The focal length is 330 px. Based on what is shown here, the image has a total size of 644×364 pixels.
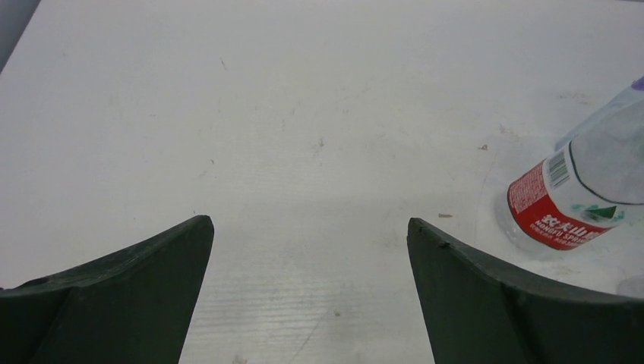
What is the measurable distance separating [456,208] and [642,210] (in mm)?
116

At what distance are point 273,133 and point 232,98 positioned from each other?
55mm

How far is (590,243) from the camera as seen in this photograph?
285mm

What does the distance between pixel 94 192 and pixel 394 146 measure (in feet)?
0.835

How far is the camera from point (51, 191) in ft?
0.815

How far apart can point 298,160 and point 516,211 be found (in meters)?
0.182

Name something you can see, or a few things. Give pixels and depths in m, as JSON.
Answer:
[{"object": "red-label bottle", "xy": [577, 199], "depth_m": 0.208}]

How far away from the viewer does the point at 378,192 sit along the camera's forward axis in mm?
283

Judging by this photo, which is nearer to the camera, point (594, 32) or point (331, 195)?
point (331, 195)

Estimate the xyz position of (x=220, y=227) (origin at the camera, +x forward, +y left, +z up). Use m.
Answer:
(0.252, 0.076, -0.031)

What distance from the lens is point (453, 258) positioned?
0.320 ft

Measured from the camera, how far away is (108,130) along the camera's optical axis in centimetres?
27.9

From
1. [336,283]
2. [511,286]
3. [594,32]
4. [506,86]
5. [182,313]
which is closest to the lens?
[511,286]

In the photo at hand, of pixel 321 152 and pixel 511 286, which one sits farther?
pixel 321 152

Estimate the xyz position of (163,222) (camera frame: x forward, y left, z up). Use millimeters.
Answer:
(248, 119, -28)

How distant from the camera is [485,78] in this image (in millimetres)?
369

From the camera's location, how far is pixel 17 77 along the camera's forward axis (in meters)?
0.293

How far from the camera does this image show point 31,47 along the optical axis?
12.26 inches
